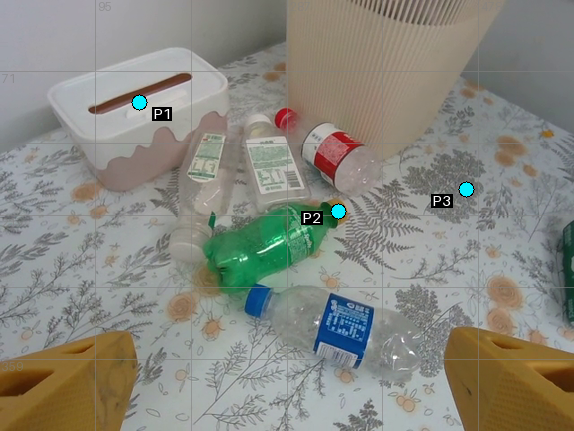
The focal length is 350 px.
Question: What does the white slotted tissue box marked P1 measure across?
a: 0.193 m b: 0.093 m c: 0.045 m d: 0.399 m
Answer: a

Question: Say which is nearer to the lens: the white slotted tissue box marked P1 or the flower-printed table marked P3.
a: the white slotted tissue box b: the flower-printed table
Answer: a

